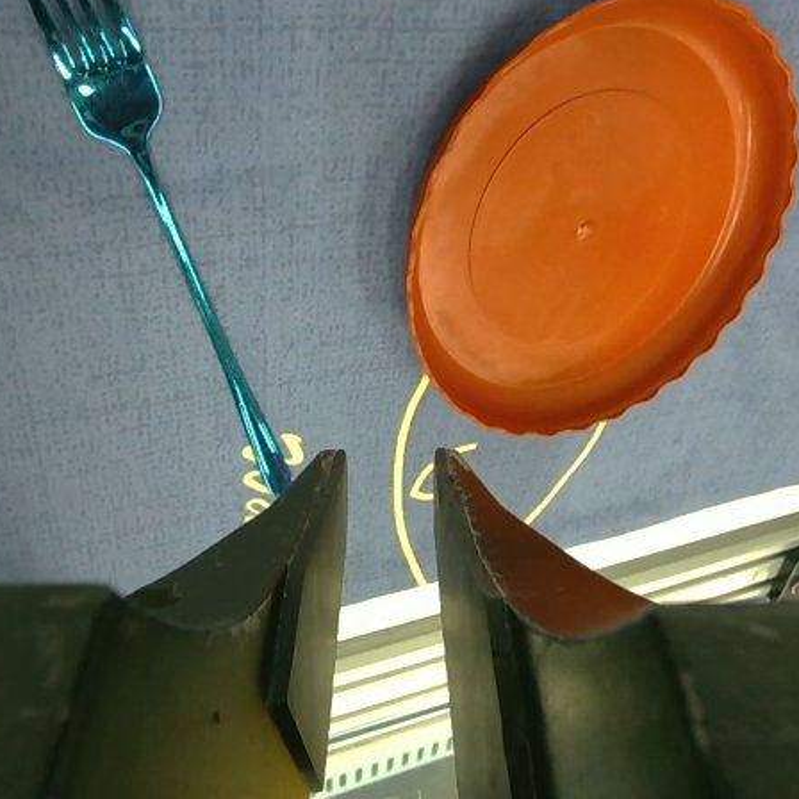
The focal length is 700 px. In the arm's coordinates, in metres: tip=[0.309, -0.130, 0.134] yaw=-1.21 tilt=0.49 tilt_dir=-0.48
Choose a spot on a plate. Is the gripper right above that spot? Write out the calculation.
Plate: pixel (610, 188)
Where the gripper would land: (269, 266)
Offset right in the picture ~ 0.135 m
Offset up in the picture ~ 0.013 m
Picture right, in the arm's axes = (cos(yaw), sin(yaw)) = (cos(-1.21), sin(-1.21)) = (0.353, -0.936)
Picture up, in the arm's axes = (-sin(yaw), cos(yaw)) = (0.936, 0.353)
Move = offset right * picture right + offset up * picture up = 0.135 * (0.353, -0.936) + 0.013 * (0.936, 0.353) = (0.060, -0.122) m
Target = tip + move = (0.309, -0.130) + (0.060, -0.122) = (0.369, -0.252) m
Distance to move = sqrt(0.060**2 + (-0.122)**2) = 0.136 m
Lined up (within 0.02 m)? 0.136 >= 0.02, so no
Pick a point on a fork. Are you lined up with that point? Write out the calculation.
Fork: pixel (95, 49)
Where the gripper would land: (269, 266)
Offset right in the picture ~ -0.042 m
Offset up in the picture ~ 0.073 m
Picture right, in the arm's axes = (cos(yaw), sin(yaw)) = (cos(-1.21), sin(-1.21)) = (0.353, -0.936)
Picture up, in the arm's axes = (-sin(yaw), cos(yaw)) = (0.936, 0.353)
Move = offset right * picture right + offset up * picture up = -0.042 * (0.353, -0.936) + 0.073 * (0.936, 0.353) = (0.054, 0.065) m
Target = tip + move = (0.309, -0.130) + (0.054, 0.065) = (0.363, -0.065) m
Distance to move = sqrt(0.054**2 + 0.065**2) = 0.085 m
Lined up (within 0.02 m)? 0.085 >= 0.02, so no
